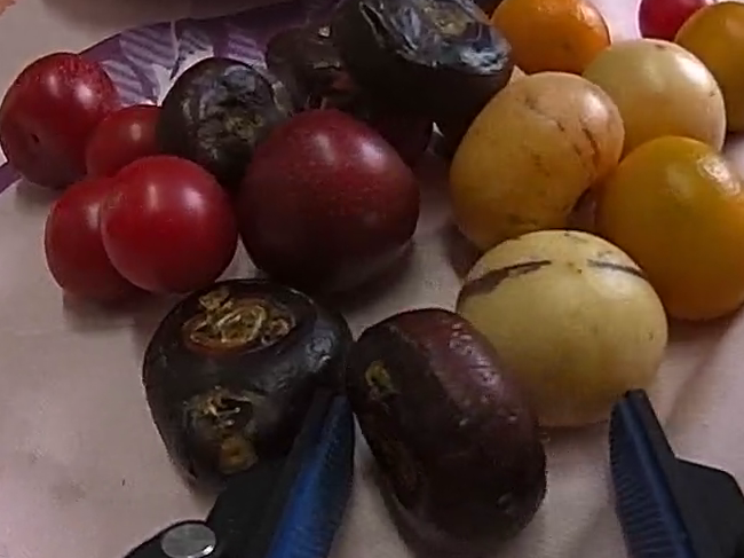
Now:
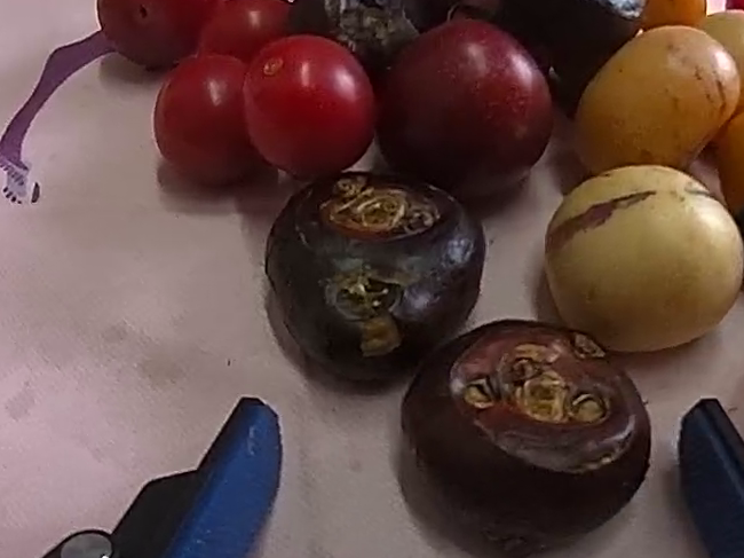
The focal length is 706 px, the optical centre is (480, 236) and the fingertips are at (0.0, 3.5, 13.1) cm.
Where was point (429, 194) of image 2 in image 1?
[289, 299]
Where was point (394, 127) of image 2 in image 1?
[253, 233]
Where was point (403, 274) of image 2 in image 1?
[254, 390]
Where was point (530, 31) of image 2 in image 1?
[396, 104]
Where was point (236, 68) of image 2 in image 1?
[107, 191]
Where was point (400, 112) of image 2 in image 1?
[253, 219]
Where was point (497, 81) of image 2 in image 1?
[338, 173]
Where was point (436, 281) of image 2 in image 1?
[287, 393]
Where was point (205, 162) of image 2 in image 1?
[95, 284]
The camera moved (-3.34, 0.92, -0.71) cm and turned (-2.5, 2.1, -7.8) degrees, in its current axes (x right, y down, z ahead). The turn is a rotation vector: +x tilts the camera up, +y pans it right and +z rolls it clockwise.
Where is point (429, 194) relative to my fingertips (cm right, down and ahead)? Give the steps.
Match in image 1: (289, 299)
Lens distortion: small
Corrected for the turn = (289, 299) rotated by (2.5, -2.1, 7.8) degrees = (257, 240)
Disparity in x = 257 − 429 = -172 px
Pixels from centre = 257 − 480 = -223 px
Depth = (focal length × move right − pixels from centre × move ahead) / disparity = (706 × (-3.34) − (-223) × (-0.71)) / (-172) = (-2358.04 − 158.33) / (-172) = -2516.37 / (-172) = 14.6 cm
Right of the camera = (x − centre x) × depth / focal length = (429 − 480) × 14.6 / 706 = -1.1 cm
Down from the camera = (y − centre y) × depth / focal length = (194 − 236) × 14.6 / 706 = -0.9 cm
Offset = (right, down, depth) − fingertips = (-1.1, -0.9, 14.6) − (0.0, 3.5, 13.1) = (-1.1, -4.4, 1.5) cm
If I closed now, would that point be between the fingertips? no
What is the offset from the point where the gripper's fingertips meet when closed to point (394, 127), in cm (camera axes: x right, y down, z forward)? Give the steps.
Match in image 1: (253, 233)
Lens distortion: small
Corrected for the turn = (253, 233) rotated by (2.5, -2.1, 7.8) degrees = (228, 169)
Disparity in x = 228 − 394 = -166 px
Pixels from centre = 228 − 480 = -252 px
Depth = (focal length × move right − pixels from centre × move ahead) / disparity = (706 × (-3.34) − (-252) × (-0.71)) / (-166) = (-2358.04 − 178.92) / (-166) = -2536.96 / (-166) = 15.3 cm
Right of the camera = (x − centre x) × depth / focal length = (394 − 480) × 15.3 / 706 = -1.9 cm
Down from the camera = (y − centre y) × depth / focal length = (127 − 236) × 15.3 / 706 = -2.4 cm
Offset = (right, down, depth) − fingertips = (-1.9, -2.4, 15.3) − (0.0, 3.5, 13.1) = (-1.9, -5.9, 2.2) cm
If I closed now, would that point be between the fingertips? no
